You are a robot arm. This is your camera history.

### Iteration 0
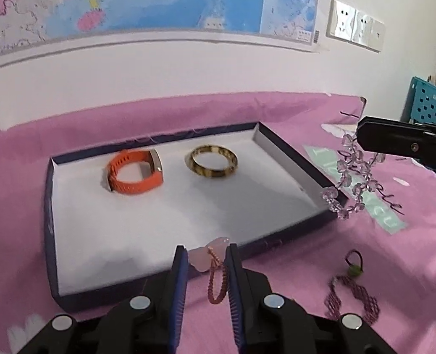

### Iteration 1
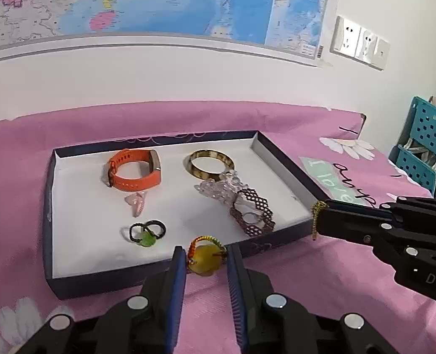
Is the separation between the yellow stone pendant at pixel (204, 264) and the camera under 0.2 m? Yes.
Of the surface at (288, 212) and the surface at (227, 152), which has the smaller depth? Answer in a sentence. It's the surface at (288, 212).
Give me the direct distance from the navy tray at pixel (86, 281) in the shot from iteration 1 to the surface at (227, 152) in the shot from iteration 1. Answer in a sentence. They're about 0.270 m apart.
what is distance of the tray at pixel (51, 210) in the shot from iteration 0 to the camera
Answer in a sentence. That's 0.209 m.
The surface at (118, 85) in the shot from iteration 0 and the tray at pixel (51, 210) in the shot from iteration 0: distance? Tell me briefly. ~0.220 m
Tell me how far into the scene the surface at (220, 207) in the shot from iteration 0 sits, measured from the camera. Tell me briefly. 0.273 m.
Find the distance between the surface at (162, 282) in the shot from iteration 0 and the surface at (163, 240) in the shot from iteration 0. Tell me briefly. Looks like 0.142 m.
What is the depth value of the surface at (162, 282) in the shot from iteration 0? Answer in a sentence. It's 0.091 m away.
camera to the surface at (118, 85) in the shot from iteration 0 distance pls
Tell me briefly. 0.349 m or so.
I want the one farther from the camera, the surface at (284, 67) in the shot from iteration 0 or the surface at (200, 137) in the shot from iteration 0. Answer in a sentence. I'd go with the surface at (284, 67) in the shot from iteration 0.
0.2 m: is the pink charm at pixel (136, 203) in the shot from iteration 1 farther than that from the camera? Yes.
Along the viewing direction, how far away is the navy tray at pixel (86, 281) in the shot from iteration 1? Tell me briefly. Looks like 0.159 m.
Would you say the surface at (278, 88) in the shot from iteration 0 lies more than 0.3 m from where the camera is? Yes.
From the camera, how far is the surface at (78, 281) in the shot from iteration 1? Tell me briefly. 0.155 m from the camera.
